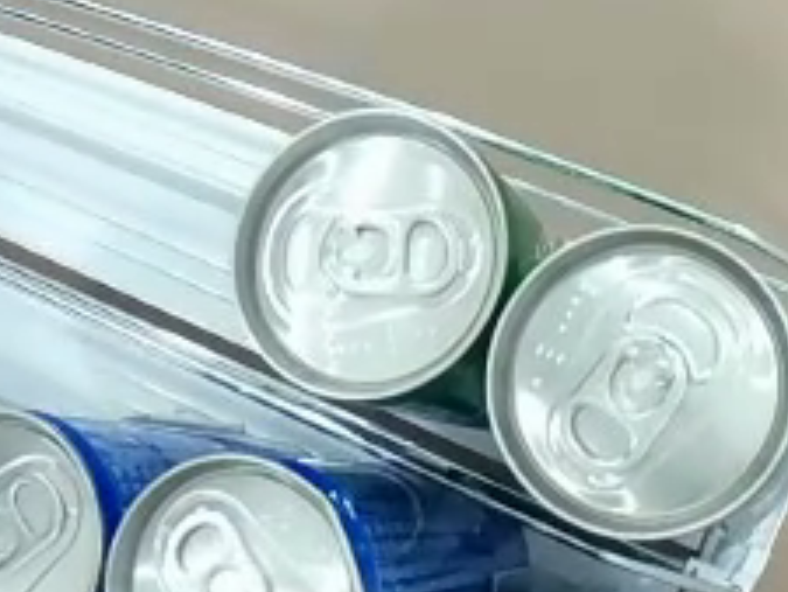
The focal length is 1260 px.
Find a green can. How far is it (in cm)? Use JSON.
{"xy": [390, 243], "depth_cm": 21.8}
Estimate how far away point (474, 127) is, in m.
0.359
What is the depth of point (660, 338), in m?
0.205
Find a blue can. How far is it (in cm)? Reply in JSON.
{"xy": [271, 576], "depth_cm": 22.2}
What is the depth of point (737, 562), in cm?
33.4
